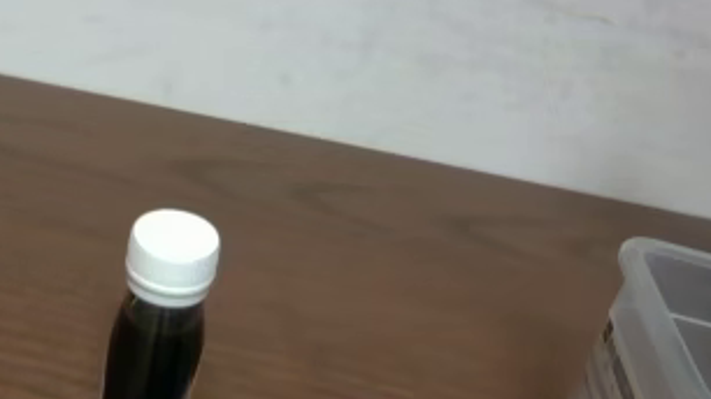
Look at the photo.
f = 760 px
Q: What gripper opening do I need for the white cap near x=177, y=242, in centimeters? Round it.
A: Roughly 3 centimeters.
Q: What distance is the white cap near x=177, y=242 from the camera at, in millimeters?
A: Depth: 239 millimeters.
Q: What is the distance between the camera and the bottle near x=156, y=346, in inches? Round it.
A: About 10 inches from the camera.
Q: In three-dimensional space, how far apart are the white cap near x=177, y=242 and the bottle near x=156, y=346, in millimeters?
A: Looks like 37 millimeters.
